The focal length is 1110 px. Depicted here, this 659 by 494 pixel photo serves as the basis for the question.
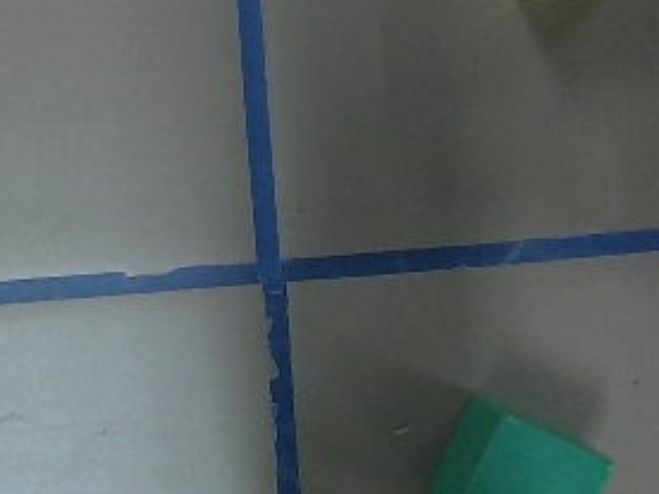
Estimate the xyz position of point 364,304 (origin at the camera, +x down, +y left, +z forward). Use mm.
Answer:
(25, -15, 485)

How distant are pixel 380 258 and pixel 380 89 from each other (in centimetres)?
7.2

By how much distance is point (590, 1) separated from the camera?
48.8cm

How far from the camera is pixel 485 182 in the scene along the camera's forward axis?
48.8 cm

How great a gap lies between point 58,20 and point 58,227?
8.8 centimetres

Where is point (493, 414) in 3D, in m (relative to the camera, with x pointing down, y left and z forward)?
(0.067, -0.065, 0.455)

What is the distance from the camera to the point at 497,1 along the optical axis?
483 mm

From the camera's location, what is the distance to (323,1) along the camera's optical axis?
474 mm

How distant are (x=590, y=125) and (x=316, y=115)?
0.383ft

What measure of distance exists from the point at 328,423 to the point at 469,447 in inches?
2.45

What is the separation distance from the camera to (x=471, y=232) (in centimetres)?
48.9

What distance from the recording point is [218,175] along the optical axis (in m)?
0.474

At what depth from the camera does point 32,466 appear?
0.472 m

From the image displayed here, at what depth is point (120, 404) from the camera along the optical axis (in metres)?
0.475

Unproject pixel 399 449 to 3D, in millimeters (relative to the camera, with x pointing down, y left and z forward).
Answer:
(89, -31, 491)

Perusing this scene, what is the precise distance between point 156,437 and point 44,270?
0.289 feet

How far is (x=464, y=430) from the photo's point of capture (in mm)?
477

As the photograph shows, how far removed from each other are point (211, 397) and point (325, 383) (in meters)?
0.050
